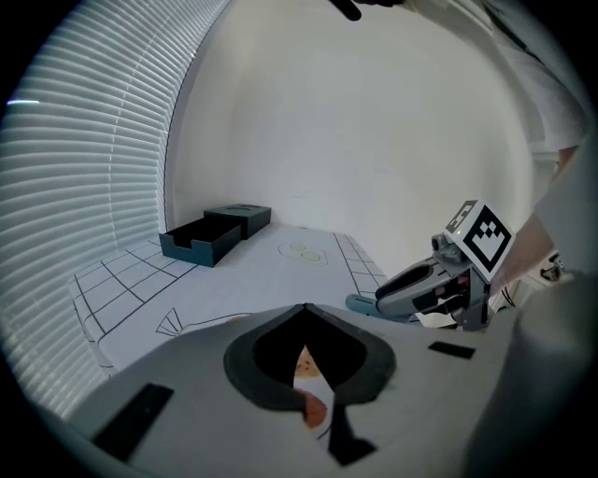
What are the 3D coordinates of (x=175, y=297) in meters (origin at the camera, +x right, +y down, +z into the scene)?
(-0.169, 0.081, 0.146)

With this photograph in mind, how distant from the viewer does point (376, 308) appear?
0.17 meters

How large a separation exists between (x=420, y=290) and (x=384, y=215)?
0.51 m

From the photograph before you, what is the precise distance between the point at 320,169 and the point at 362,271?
42.1cm

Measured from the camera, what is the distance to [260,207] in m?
0.55

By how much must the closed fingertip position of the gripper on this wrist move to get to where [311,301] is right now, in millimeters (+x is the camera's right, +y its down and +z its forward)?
(9, 40, 87)

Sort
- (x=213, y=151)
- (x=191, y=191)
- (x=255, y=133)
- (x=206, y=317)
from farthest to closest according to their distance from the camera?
1. (x=255, y=133)
2. (x=213, y=151)
3. (x=191, y=191)
4. (x=206, y=317)

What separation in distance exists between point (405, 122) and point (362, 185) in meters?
0.38

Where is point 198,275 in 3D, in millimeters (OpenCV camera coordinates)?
(-169, 63, 202)

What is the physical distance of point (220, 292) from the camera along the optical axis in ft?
0.59

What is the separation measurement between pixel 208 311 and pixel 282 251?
0.22 m

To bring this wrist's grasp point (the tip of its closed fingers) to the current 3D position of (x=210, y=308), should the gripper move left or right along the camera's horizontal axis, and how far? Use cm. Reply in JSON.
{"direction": "left", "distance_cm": 12.0}

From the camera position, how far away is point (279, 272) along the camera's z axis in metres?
0.26

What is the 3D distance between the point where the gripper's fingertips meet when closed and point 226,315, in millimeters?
111

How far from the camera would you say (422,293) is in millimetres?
124

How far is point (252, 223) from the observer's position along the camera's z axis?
0.41 metres

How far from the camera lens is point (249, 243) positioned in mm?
363

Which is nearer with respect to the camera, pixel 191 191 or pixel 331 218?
pixel 191 191

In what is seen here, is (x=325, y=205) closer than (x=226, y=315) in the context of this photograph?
No

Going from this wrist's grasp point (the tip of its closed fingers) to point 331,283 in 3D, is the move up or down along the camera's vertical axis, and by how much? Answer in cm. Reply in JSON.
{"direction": "down", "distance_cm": 3.0}

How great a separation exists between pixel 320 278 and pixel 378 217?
0.46 meters

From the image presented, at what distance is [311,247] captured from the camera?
399mm

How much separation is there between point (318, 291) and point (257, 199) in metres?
0.49

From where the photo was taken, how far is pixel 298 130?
488 millimetres

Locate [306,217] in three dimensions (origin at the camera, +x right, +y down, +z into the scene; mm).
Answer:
(30, -88, 585)

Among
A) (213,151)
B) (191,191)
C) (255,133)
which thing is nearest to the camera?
(191,191)
